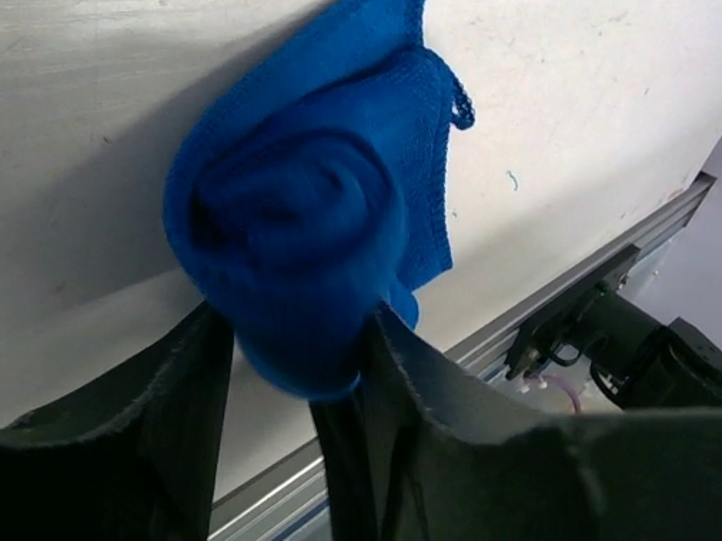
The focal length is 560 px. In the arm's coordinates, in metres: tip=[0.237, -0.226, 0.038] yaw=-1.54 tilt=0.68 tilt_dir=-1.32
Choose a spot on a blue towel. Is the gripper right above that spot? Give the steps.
Blue towel: at (304, 201)
Where the gripper would land: (296, 294)
Gap right in the picture ~ 0.000 m
Gap up in the picture ~ 0.034 m
Picture right, in the arm's axes = (cos(yaw), sin(yaw)) = (cos(-1.54), sin(-1.54)) = (0.031, -1.000)
Picture up, in the arm's axes = (-sin(yaw), cos(yaw)) = (1.000, 0.031)
Move = gap right * picture right + gap up * picture up = 0.000 * (0.031, -1.000) + 0.034 * (1.000, 0.031) = (0.034, 0.001) m
Target = tip + move = (0.237, -0.226) + (0.034, 0.001) = (0.271, -0.225) m
Distance to move = sqrt(0.034**2 + 0.001**2) = 0.034 m
Lined up (within 0.02 m)? 0.034 >= 0.02, so no
